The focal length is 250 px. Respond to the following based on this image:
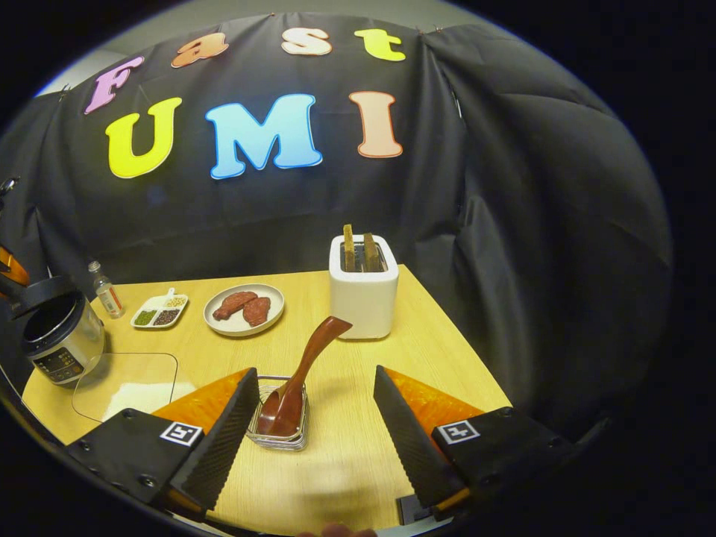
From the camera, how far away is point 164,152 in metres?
0.481

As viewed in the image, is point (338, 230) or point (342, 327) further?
point (338, 230)

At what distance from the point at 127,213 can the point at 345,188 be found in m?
0.782

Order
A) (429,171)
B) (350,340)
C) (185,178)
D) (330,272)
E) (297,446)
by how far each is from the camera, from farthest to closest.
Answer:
(429,171) > (185,178) > (350,340) > (330,272) > (297,446)

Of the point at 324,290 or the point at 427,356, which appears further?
the point at 324,290

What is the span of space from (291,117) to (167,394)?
0.880 m

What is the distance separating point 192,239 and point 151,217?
184 mm

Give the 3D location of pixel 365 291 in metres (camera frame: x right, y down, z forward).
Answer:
(0.012, 0.044, 0.399)

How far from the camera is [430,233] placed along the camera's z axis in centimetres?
87.4

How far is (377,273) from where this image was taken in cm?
39.8

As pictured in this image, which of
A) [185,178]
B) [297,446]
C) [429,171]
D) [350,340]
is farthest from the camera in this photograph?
[429,171]

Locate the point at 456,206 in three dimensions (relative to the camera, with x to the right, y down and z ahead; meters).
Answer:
(0.389, -0.268, 0.843)

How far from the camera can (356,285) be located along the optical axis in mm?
393

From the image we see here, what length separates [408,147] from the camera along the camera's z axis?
75.7 cm

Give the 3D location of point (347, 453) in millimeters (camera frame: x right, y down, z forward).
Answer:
(2, 278, 227)

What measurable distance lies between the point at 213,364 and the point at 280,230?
1.674 ft

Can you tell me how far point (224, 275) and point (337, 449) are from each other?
709 millimetres

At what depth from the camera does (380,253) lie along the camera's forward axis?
460 millimetres

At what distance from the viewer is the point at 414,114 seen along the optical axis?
71.3 centimetres

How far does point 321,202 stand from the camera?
73.6 cm

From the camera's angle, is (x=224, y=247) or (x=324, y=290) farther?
(x=224, y=247)

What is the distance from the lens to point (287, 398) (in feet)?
0.725

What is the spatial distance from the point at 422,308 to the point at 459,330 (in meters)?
0.431
